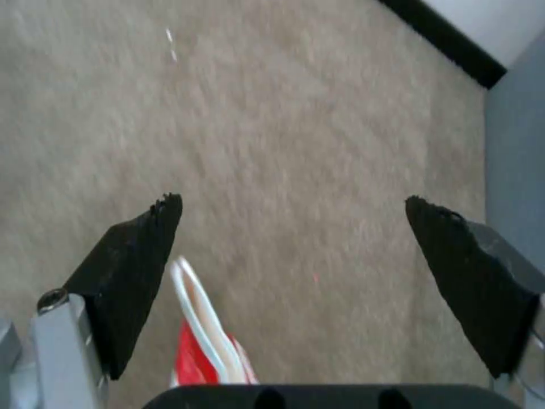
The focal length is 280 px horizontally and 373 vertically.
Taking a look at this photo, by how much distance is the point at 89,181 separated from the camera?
0.931 ft

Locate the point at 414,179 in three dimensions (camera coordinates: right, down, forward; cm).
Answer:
(23.5, -3.3, 45.9)

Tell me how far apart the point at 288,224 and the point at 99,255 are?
10.67 inches

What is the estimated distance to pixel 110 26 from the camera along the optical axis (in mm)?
373

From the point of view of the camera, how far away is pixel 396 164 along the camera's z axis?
1.506 feet

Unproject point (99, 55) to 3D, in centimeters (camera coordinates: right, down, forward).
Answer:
(-22.1, -14.3, 34.9)

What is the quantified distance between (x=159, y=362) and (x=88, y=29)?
1.090ft

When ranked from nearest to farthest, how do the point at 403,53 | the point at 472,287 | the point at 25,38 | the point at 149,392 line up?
the point at 472,287 < the point at 149,392 < the point at 25,38 < the point at 403,53

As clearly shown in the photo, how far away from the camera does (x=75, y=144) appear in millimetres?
294

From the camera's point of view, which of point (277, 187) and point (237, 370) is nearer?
point (237, 370)

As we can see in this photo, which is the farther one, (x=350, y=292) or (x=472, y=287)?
(x=350, y=292)

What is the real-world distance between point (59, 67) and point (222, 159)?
8.10 inches

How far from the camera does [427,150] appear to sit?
19.84 inches

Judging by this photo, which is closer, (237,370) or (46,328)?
(46,328)

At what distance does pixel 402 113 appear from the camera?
523mm

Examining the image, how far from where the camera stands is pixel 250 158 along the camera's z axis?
0.36 metres

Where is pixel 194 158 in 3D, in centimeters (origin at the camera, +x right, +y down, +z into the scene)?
(-9.6, -4.3, 33.6)

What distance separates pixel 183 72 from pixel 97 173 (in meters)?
0.16

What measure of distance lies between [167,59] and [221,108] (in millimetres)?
93

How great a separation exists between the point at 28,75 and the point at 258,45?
30.6 cm

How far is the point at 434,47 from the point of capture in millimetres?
686

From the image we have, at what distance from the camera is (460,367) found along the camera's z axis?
0.34m

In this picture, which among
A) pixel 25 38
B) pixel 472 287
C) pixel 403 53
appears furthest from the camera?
pixel 403 53
